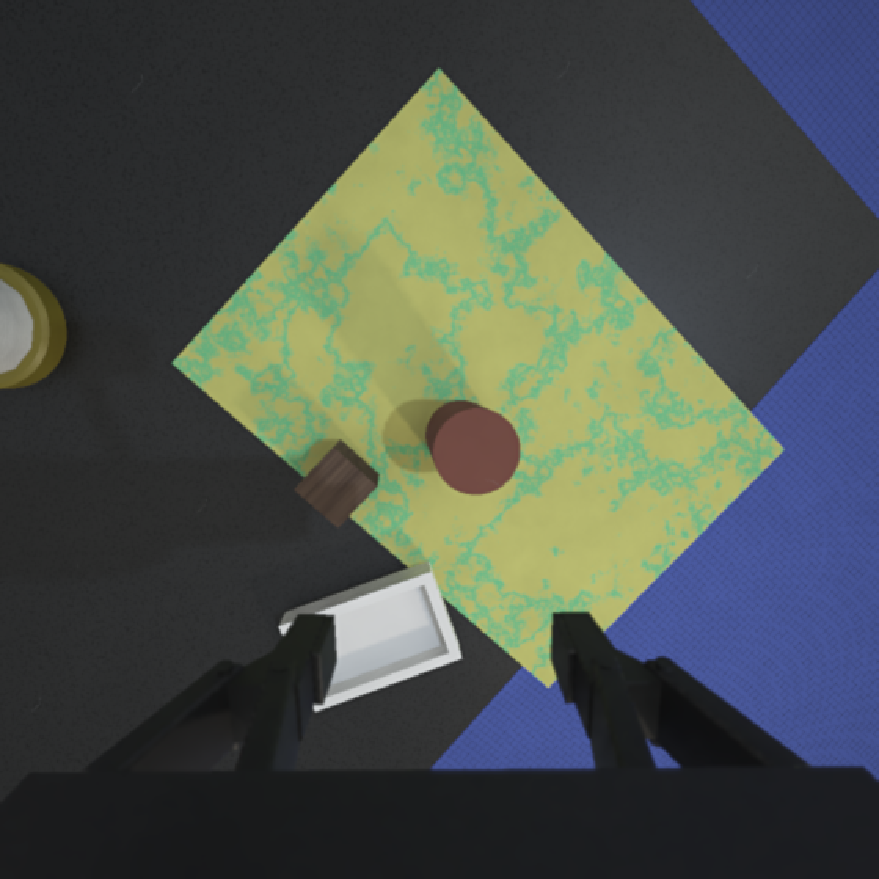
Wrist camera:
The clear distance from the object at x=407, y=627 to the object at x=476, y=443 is 8 centimetres.
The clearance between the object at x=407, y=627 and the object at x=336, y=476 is 6 centimetres.
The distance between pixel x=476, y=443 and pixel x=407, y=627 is 19 centimetres.
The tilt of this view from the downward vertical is 10°.
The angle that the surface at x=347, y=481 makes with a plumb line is 90°.
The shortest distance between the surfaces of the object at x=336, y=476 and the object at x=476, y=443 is 4 centimetres.
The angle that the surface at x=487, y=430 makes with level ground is 0°.
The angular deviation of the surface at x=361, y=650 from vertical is 90°.
